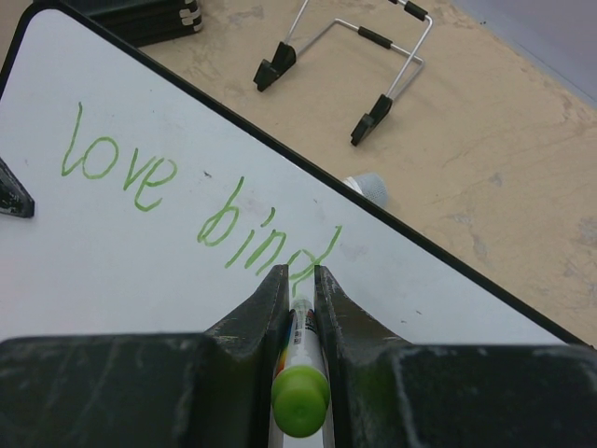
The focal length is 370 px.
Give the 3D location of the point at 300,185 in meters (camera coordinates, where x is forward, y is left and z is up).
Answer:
(0.232, 0.004, 0.028)

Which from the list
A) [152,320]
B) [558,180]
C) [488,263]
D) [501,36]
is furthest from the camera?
[501,36]

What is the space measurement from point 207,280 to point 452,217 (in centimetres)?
28.5

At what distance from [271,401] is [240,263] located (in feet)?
0.55

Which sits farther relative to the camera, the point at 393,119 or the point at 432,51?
the point at 432,51

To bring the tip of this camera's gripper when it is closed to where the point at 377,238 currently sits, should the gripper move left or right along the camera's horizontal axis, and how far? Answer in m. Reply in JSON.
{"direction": "right", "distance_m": 0.046}

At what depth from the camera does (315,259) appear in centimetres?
23.4

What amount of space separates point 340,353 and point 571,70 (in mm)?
589

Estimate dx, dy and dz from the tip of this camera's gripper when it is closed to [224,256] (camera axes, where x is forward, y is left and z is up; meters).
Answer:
(0.091, 0.052, 0.001)

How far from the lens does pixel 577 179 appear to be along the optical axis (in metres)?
0.42

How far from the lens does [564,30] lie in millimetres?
468

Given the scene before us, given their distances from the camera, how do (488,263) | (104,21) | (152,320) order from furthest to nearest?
1. (104,21)
2. (488,263)
3. (152,320)

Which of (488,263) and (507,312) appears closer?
(507,312)

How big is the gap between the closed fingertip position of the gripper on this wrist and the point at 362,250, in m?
0.09

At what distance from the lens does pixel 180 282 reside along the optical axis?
0.25 metres

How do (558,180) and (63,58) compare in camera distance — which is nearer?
(63,58)

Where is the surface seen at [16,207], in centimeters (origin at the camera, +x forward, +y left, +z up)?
(24.8, 19.8, 1.5)

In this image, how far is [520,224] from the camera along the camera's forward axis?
0.40m

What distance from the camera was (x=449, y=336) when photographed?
0.23m

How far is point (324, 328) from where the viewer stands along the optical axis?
3.65 inches

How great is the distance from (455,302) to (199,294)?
0.17m

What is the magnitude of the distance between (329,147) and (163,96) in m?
0.24

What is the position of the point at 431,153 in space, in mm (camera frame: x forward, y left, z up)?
(440, -151, 92)

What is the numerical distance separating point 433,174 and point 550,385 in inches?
16.73

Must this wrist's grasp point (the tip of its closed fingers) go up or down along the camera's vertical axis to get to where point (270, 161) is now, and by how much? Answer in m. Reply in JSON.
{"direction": "up", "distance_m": 0.062}

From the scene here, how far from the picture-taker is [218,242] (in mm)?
240

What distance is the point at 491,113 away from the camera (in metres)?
0.46
